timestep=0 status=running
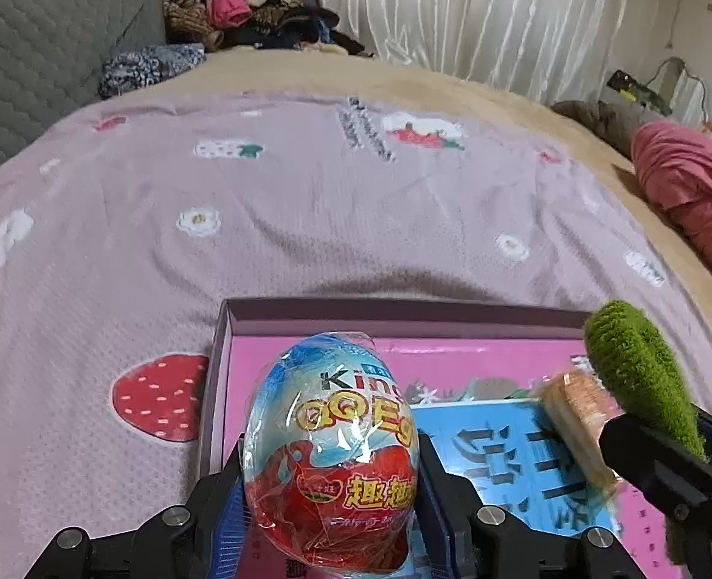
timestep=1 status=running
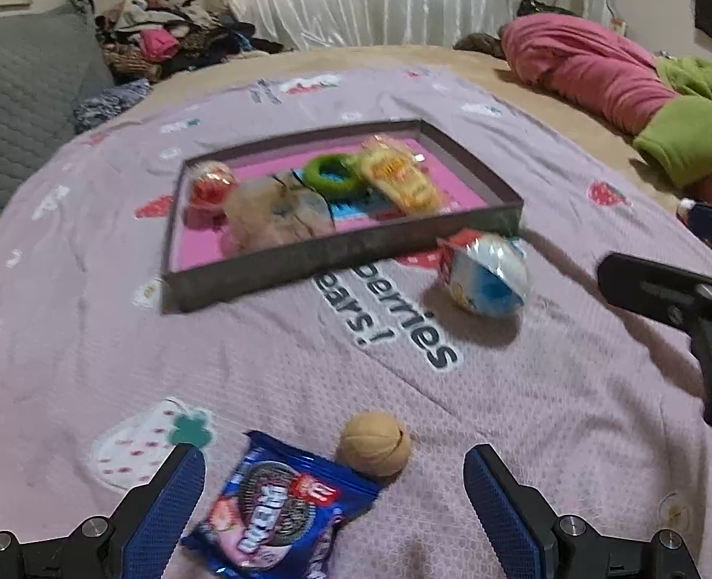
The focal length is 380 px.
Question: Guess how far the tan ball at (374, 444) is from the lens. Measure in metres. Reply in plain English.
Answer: Estimated at 0.154 m.

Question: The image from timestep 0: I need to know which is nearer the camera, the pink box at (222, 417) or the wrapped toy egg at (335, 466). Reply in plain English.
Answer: The wrapped toy egg is closest.

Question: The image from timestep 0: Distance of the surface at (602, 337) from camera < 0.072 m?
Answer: Nope

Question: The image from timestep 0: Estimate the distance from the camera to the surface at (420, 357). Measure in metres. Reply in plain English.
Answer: Around 0.227 m.

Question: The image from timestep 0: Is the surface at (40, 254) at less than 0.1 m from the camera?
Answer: Nope

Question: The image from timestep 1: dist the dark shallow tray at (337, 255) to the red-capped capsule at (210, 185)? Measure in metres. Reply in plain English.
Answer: Roughly 0.148 m in a straight line.

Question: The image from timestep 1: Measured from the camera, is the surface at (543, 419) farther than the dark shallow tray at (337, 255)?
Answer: Nope

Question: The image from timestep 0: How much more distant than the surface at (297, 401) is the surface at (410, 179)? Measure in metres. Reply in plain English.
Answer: 0.297 m behind.

